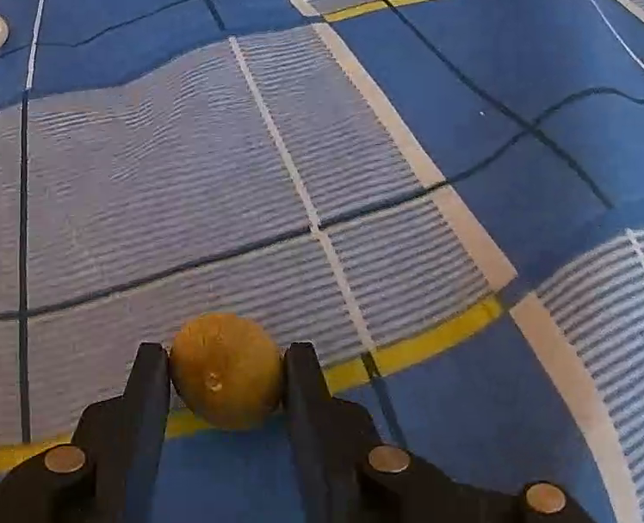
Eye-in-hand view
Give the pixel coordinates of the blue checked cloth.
(409,133)

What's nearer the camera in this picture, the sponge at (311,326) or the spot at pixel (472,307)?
Not in frame

